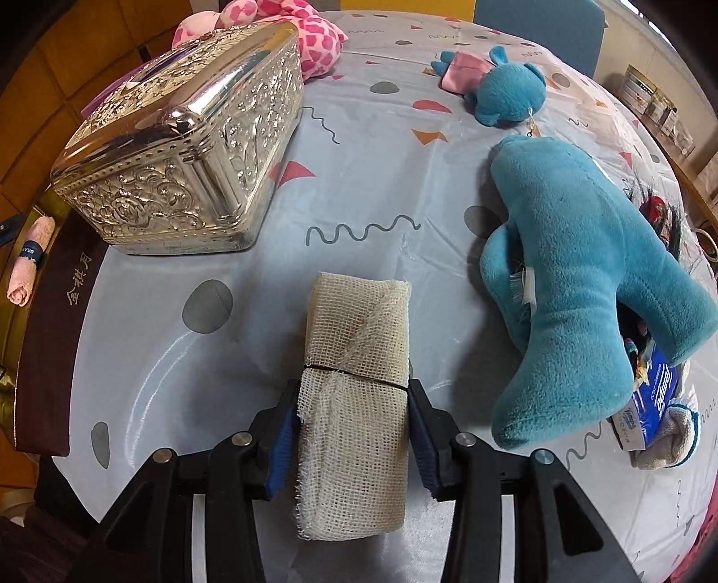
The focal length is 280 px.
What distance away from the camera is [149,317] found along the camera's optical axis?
0.135 meters

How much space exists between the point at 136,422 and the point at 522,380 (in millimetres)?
193

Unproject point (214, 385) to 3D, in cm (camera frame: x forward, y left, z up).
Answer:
(12.2, 6.9, -3.6)

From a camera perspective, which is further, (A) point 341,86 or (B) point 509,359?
(A) point 341,86

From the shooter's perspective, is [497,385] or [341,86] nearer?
[497,385]

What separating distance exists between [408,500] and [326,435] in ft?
0.185

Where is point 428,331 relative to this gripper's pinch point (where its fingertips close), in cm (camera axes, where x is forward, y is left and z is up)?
(0.2, -3.6, 2.8)

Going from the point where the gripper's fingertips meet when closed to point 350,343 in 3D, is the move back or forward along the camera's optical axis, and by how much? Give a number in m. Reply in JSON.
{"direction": "back", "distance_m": 0.026}

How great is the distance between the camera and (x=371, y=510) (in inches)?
3.06

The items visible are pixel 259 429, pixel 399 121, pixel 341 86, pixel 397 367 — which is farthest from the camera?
pixel 341 86

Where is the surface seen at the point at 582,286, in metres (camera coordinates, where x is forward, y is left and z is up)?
(0.081, -0.091, 0.011)

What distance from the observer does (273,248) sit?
0.489 ft

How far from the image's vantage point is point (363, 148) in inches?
7.03

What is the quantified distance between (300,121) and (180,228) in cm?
14.9

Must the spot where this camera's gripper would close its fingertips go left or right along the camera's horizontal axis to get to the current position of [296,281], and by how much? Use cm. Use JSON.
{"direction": "left", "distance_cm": 3.1}

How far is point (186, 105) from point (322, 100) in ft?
0.645

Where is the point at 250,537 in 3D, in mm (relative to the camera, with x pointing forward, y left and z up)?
(41, 22, -48)

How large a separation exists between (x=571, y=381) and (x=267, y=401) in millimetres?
126

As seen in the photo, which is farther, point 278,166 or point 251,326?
point 278,166

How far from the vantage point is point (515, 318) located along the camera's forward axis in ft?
0.389

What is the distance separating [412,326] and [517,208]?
8.9 cm

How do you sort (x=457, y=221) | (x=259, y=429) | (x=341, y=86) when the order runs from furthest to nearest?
(x=341, y=86) > (x=457, y=221) > (x=259, y=429)

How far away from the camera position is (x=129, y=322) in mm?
134

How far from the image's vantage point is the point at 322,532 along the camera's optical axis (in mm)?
70

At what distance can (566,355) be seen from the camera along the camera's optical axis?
0.246 ft

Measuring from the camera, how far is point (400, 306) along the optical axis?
111 millimetres

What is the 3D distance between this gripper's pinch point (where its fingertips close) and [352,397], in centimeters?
3.5
